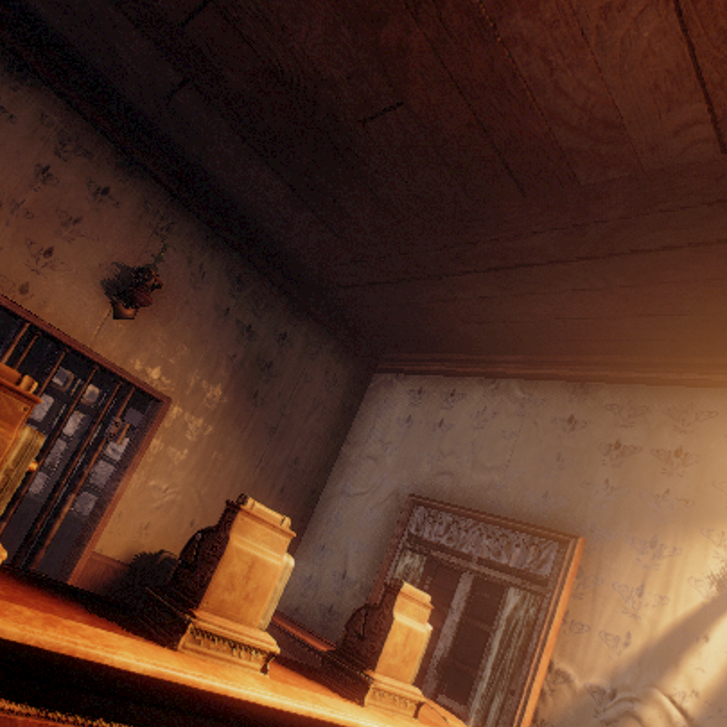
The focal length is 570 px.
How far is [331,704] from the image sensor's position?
2.29 meters

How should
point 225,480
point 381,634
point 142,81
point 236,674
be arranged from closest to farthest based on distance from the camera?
1. point 236,674
2. point 381,634
3. point 142,81
4. point 225,480

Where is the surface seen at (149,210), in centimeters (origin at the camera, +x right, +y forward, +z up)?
(-178, 466, 126)

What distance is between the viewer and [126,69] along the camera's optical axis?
393 cm

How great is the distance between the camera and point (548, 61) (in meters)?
2.88

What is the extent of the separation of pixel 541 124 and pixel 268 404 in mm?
3424

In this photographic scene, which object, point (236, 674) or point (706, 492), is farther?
point (706, 492)

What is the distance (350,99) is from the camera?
3484 millimetres

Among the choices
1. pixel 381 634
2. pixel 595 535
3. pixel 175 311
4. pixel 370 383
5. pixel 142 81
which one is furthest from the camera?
pixel 370 383

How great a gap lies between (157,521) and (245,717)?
3014mm

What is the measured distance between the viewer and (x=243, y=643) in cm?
216

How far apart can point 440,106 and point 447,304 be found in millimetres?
2036

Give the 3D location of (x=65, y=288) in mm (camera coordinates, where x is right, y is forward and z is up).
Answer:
(-2280, 4173, 572)

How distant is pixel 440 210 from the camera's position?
4.07m

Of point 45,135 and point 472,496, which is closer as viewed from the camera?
point 45,135

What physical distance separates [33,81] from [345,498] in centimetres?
446

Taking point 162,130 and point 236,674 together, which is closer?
point 236,674

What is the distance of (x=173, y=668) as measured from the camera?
5.50ft

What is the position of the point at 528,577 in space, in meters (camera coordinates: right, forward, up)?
(1.63, 5.91, -2.17)

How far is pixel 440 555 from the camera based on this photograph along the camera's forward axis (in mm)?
4811

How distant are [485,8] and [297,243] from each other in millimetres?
2696

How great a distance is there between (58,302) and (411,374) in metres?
3.56

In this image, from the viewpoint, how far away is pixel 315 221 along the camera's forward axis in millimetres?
4743
